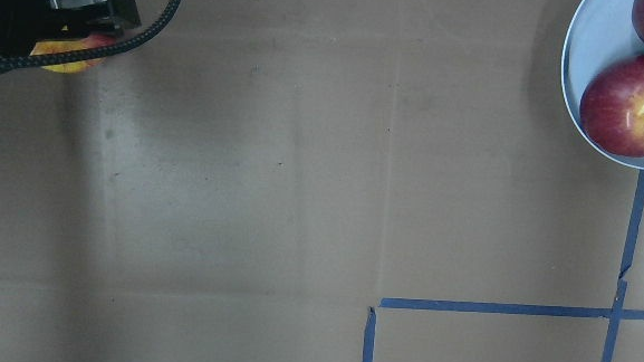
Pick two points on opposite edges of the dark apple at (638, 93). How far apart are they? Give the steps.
True size ≈ 7.5 cm
Opposite edges: (638, 56), (638, 155)
Size in the image = 155 - 56 = 99 px
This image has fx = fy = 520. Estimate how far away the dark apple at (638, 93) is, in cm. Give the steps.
Depth = focal length · true size / size in the image = 520 · 7.5 / 99 = 39.4 cm
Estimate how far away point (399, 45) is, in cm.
43.5
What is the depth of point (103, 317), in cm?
49.3
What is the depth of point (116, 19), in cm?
32.4
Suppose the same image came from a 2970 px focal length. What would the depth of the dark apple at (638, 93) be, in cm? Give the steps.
Depth = focal length · true size / size in the image = 2970 · 7.5 / 99 = 225.0 cm
